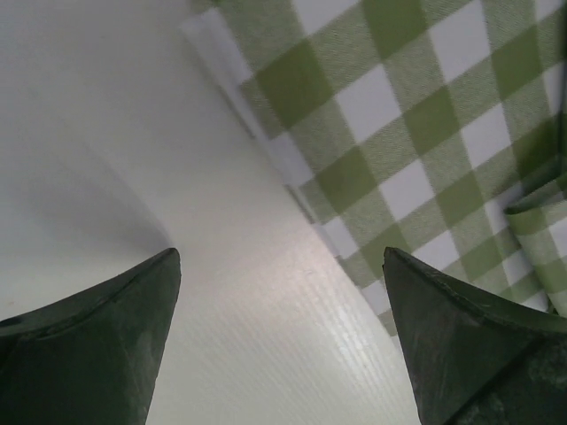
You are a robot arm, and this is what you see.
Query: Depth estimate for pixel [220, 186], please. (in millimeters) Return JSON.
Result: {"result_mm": 146}
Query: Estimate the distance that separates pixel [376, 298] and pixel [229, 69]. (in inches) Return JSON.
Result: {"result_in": 5.7}
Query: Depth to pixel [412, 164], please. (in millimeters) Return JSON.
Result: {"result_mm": 166}
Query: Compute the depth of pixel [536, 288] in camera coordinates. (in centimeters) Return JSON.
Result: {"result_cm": 23.6}
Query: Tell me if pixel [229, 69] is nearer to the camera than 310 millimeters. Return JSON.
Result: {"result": true}
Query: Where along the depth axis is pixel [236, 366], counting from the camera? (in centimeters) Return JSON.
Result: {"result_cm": 19.1}
